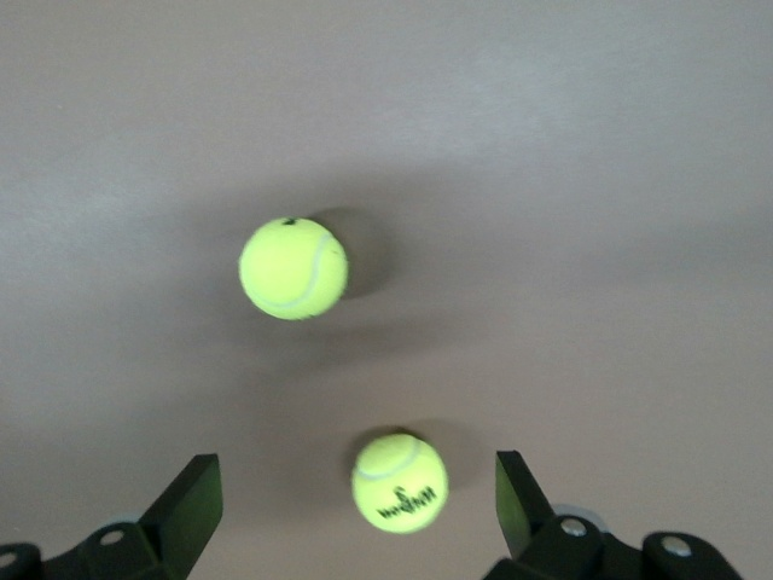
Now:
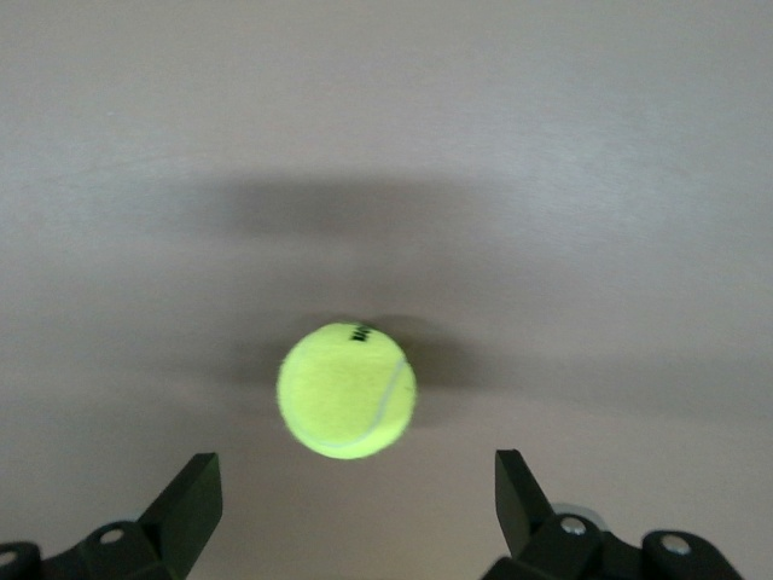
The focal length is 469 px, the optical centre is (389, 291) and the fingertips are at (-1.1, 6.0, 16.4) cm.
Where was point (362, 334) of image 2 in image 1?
[292, 220]
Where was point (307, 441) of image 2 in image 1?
[270, 310]
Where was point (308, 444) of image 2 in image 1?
[271, 312]
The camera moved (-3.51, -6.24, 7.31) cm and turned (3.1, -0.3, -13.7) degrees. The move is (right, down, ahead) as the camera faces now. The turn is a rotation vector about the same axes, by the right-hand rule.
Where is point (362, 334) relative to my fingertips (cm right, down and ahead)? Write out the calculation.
In image 1: (292, 220)
Lens distortion: small
Corrected for the turn = (292, 220) rotated by (-3.1, 0.3, 13.7) degrees = (312, 225)
Shift in y = 225 - 334 = -109 px
Pixels from centre = 225 - 291 = -66 px
Depth = (focal length * move down - pixels from centre * move ahead) / shift = (469 * (-6.24) - (-66) * 7.31) / (-109) = (-2926.56 - (-482.46)) / (-109) = -2444.1 / (-109) = 22.4 cm
Right of the camera = (x - centre x) * depth / focal length = (362 - 389) * 22.4 / 469 = -1.3 cm
Down from the camera = (y - centre y) * depth / focal length = (334 - 291) * 22.4 / 469 = 2.1 cm
Offset = (right, down, depth) - fingertips = (-1.3, 2.1, 22.4) - (-1.1, 6.0, 16.4) = (-0.2, -3.9, 6.0) cm
Would the fingertips close on that exact spot? no
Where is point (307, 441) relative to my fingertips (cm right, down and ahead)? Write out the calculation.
In image 1: (270, 310)
Lens distortion: small
Corrected for the turn = (270, 310) rotated by (-3.1, 0.3, 13.7) degrees = (268, 307)
Shift in y = 307 - 441 = -134 px
Pixels from centre = 307 - 291 = 16 px
Depth = (focal length * move down - pixels from centre * move ahead) / shift = (469 * (-6.24) - 16 * 7.31) / (-134) = (-2926.56 - 116.96) / (-134) = -3043.52 / (-134) = 22.7 cm
Right of the camera = (x - centre x) * depth / focal length = (307 - 389) * 22.7 / 469 = -4.0 cm
Down from the camera = (y - centre y) * depth / focal length = (441 - 291) * 22.7 / 469 = 7.3 cm
Offset = (right, down, depth) - fingertips = (-4.0, 7.3, 22.7) - (-1.1, 6.0, 16.4) = (-2.9, 1.3, 6.3) cm
Would the fingertips close on that exact spot? no
